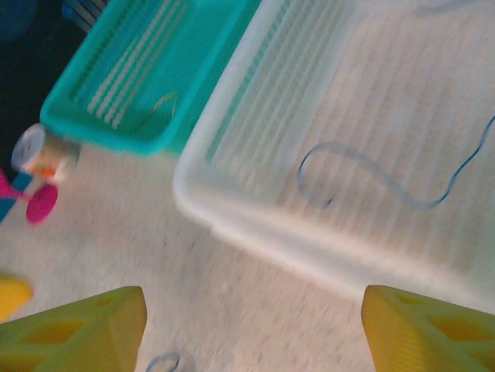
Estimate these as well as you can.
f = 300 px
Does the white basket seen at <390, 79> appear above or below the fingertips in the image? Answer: above
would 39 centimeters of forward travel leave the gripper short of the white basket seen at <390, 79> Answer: no
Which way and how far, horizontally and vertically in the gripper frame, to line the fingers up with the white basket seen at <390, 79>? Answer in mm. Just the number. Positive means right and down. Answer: [142, -37]
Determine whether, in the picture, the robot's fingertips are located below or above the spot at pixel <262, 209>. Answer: below
